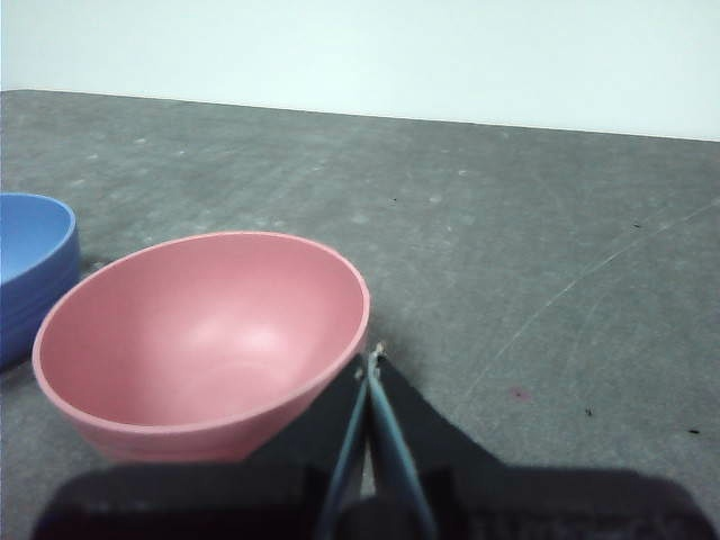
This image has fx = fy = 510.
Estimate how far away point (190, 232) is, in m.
0.466
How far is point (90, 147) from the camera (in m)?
0.662
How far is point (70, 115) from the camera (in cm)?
79.5
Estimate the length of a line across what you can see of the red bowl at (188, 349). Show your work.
Physical size ≈ 14.9 cm
Opposite edges: (81, 433), (322, 245)
Size in pixels = √((322 - 81)² + (433 - 245)²) = 306 px
